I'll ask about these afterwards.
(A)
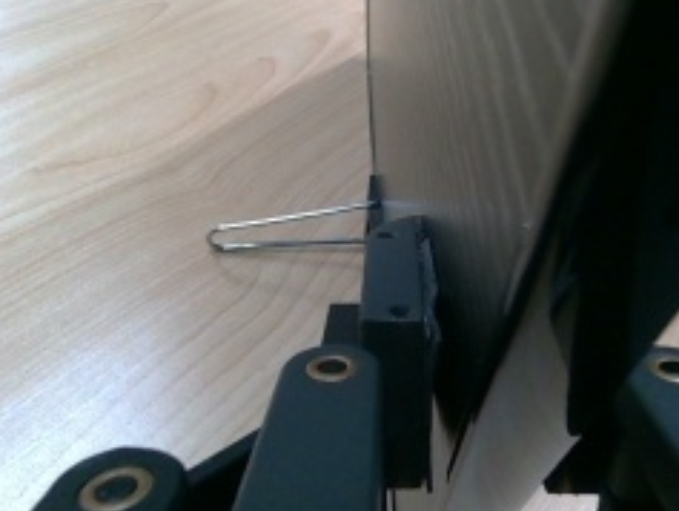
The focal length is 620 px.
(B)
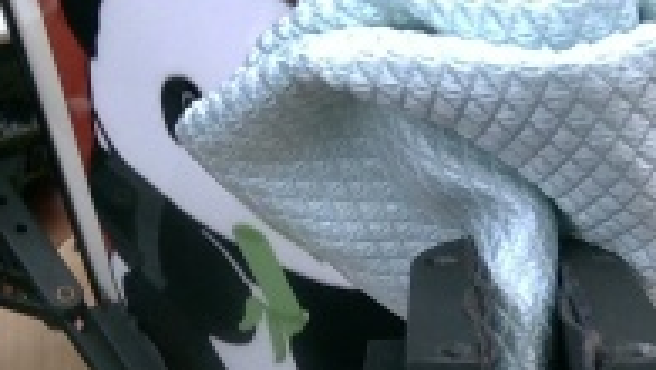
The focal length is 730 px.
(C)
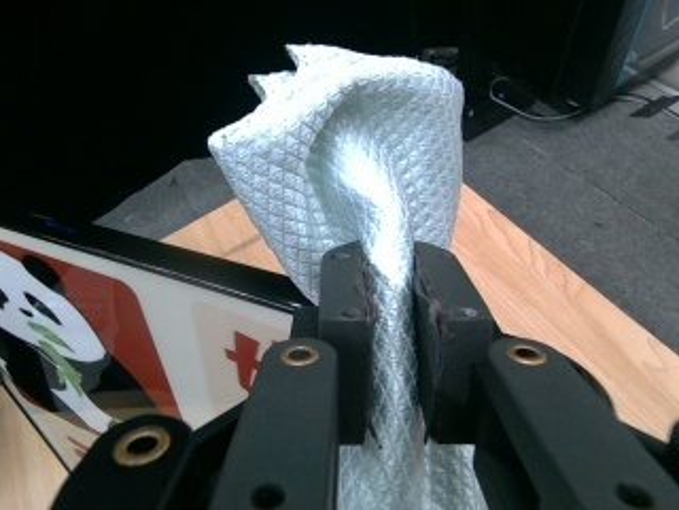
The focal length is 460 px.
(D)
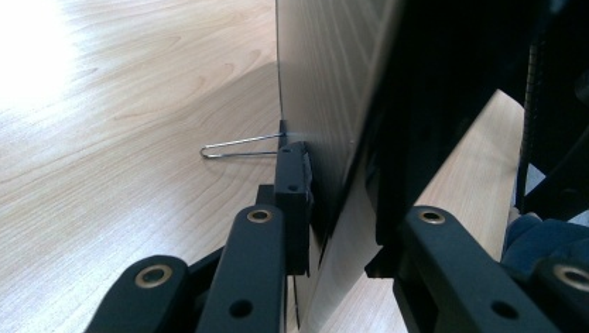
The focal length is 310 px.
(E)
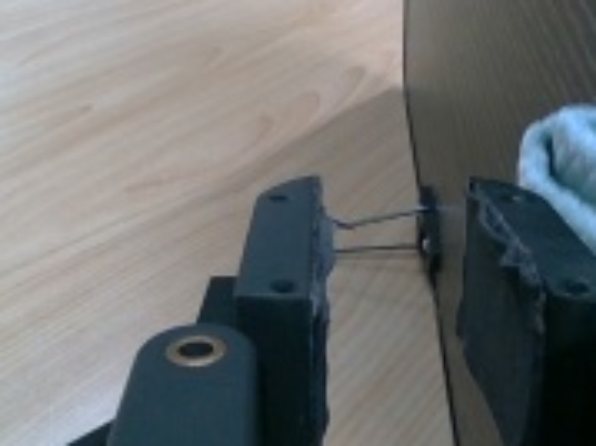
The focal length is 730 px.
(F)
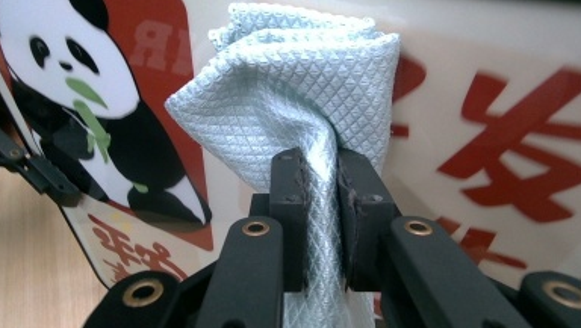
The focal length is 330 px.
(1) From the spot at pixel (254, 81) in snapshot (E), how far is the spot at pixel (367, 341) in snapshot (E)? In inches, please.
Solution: 7.2 inches
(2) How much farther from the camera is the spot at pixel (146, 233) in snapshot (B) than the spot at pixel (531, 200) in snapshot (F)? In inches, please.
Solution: 3.7 inches
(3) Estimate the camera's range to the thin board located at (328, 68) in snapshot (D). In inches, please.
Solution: 2.9 inches
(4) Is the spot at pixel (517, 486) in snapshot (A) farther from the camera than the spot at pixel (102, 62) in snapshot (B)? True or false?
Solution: false
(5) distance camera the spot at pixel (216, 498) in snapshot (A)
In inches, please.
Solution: 2.8 inches
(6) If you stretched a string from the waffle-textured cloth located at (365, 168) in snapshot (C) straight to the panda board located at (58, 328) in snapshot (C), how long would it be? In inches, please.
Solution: 6.8 inches
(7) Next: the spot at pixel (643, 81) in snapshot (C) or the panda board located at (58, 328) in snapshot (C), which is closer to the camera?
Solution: the panda board located at (58, 328) in snapshot (C)
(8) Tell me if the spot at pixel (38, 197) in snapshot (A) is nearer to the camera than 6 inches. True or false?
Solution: false
